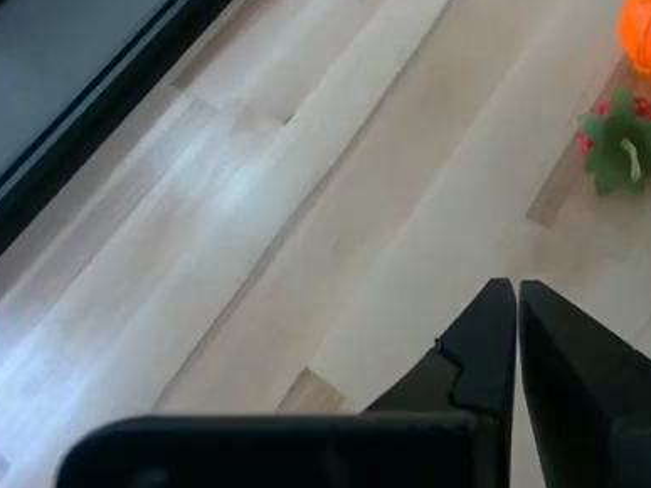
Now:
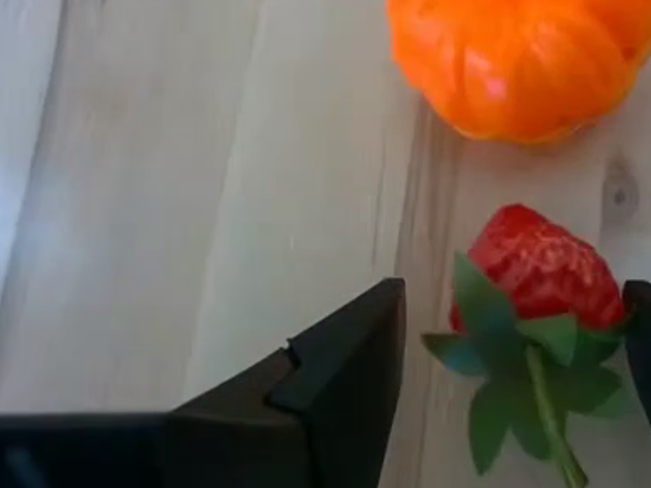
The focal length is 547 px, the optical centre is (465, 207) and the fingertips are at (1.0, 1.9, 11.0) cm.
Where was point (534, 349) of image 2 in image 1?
[632, 143]
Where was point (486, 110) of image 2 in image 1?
out of view
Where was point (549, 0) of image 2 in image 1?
out of view
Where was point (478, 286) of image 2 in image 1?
[623, 102]
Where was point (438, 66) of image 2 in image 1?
[638, 28]
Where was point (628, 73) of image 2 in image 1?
out of view
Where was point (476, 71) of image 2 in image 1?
out of view
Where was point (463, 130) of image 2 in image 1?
[639, 67]
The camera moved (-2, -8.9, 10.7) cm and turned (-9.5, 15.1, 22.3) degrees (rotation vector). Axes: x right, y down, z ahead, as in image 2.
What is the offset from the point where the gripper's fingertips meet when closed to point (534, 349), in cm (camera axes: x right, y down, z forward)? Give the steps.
Match in image 1: (632, 143)
Lens distortion: small
Without the rotation = (632, 143) rotated by (9.5, -15.1, -22.3) degrees = (436, 22)
Parallax in y = 22 - 349 = -327 px
Pixels from centre = 22 - 207 = -185 px
Depth = (focal length * move down - pixels from centre * move ahead) / parallax = (547 * (-8.9) - (-185) * 10.7) / (-327) = (-4868.3 - (-1979.5)) / (-327) = -2888.8 / (-327) = 8.8 cm
Right of the camera = (x - centre x) * depth / focal length = (534 - 465) * 8.8 / 547 = 1.1 cm
Down from the camera = (y - centre y) * depth / focal length = (349 - 207) * 8.8 / 547 = 2.3 cm
From the fingertips = (right, down, depth) - fingertips = (1.1, 2.3, 8.8) - (1.0, 1.9, 11.0) = (0.1, 0.4, -2.2) cm
Between the fingers? yes
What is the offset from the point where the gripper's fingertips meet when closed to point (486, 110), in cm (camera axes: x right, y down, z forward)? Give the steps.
Match in image 1: out of view, so can't triangulate
Estimated depth ~ 9.8 cm
Right of the camera = (x - centre x) * depth / focal length = (486 - 465) * 9.8 / 547 = 0.4 cm
Down from the camera = (y - centre y) * depth / focal length = (110 - 207) * 9.8 / 547 = -1.7 cm
From the fingertips = (right, down, depth) - fingertips = (0.4, -1.7, 9.8) - (1.0, 1.9, 11.0) = (-0.6, -3.6, -1.2) cm
Between the fingers? no
